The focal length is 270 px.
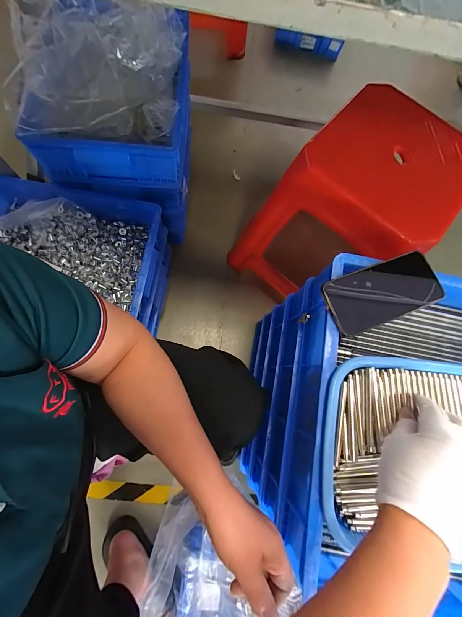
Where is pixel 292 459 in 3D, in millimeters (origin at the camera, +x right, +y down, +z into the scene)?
(89, 217, 415)

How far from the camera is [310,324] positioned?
1.450 ft

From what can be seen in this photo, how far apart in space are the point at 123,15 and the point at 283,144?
0.755 m

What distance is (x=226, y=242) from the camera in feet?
3.084

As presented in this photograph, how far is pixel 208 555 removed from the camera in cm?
62.3

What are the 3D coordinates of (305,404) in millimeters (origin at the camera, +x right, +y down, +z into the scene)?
(111, 142, 424)

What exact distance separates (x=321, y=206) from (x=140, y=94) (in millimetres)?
429

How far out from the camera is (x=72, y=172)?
53.1 centimetres

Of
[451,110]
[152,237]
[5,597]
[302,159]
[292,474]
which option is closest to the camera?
[5,597]

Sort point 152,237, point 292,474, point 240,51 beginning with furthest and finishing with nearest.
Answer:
point 240,51 > point 152,237 > point 292,474

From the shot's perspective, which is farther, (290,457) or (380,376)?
(290,457)

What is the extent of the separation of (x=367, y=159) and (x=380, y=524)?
530mm

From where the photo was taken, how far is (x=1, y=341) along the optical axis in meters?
0.171

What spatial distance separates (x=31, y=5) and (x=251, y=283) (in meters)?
0.802

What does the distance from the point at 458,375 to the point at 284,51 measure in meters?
1.457

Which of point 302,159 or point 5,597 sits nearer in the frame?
point 5,597

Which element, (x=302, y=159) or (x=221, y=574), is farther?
(x=221, y=574)

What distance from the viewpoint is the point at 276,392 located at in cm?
53.7

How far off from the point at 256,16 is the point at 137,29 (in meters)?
0.519

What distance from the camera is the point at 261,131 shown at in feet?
3.471

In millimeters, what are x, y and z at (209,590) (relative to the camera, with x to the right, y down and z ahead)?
(-53, 679, 702)

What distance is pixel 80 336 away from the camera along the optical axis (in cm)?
26.4

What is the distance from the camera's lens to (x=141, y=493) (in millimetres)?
737
